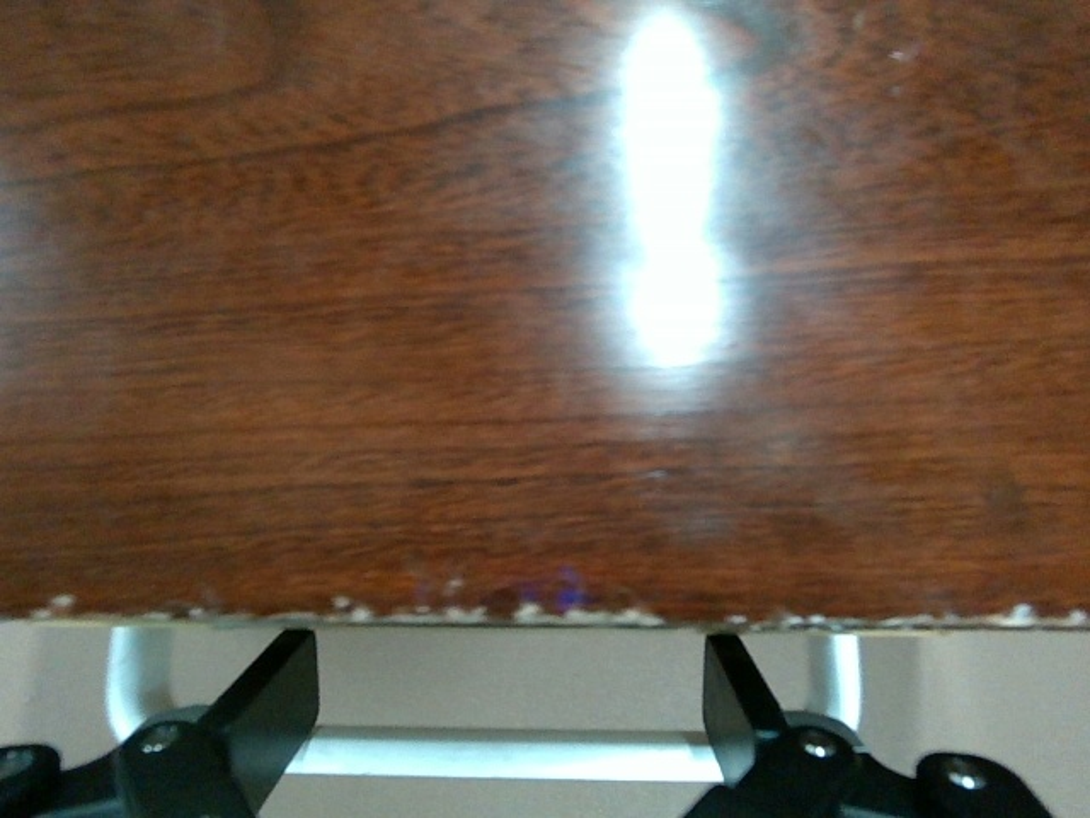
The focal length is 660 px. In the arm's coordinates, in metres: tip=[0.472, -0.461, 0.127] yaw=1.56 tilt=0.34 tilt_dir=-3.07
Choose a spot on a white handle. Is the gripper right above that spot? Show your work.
White handle: at (511, 752)
Going straight down, the gripper lands at: (538, 629)
Offset right in the image: about 0.002 m
Offset up in the image: about -0.016 m
Image right, in the arm's axes = (cos(yaw), sin(yaw)) = (cos(1.56), sin(1.56)) = (0.011, 1.000)
Image up, in the arm's axes = (-sin(yaw), cos(yaw)) = (-1.000, 0.011)
Move = offset right * image right + offset up * image up = 0.002 * (0.011, 1.000) + (-0.016) * (-1.000, 0.011) = (0.016, 0.002) m
New position = tip + move = (0.472, -0.461) + (0.016, 0.002) = (0.488, -0.459) m
Distance to move = sqrt(0.016^2 + 0.002^2) = 0.016 m
Lined up (within 0.02 m)? 0.016 < 0.02, so yes
